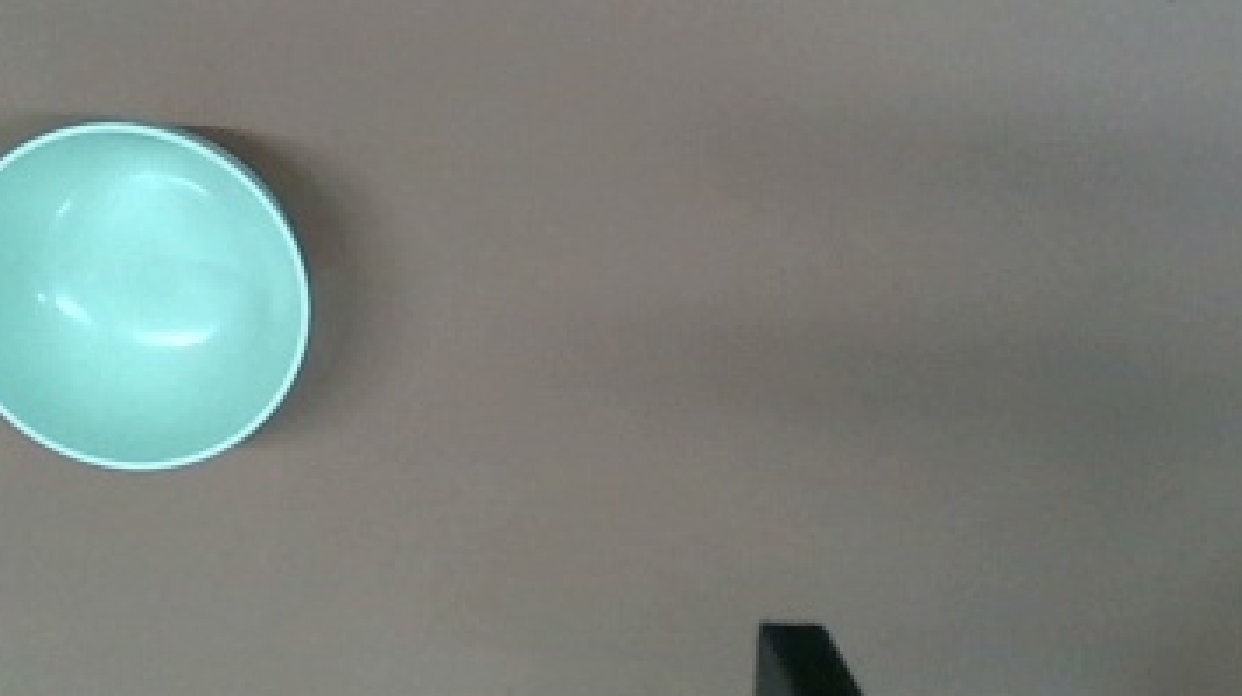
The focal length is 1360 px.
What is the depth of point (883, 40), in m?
0.509
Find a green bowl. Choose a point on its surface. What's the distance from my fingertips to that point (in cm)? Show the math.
Where the fingertips would meet: at (371, 652), depth ~ 16.4 cm
Green bowl: at (127, 295), depth ~ 54.5 cm
Forward = object depth - fingertip depth = 54.5 - 16.4 = 38.1 cm
Right of the fingertips ~ -12.3 cm
Down from the fingertips ~ -0.5 cm
Straight-line distance = sqrt(forward**2 + right**2 + down**2) = sqrt(38.1**2 + (-12.3)**2 + (-0.5)**2) = 40.0 cm
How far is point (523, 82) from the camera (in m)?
0.519
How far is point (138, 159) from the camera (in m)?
0.525
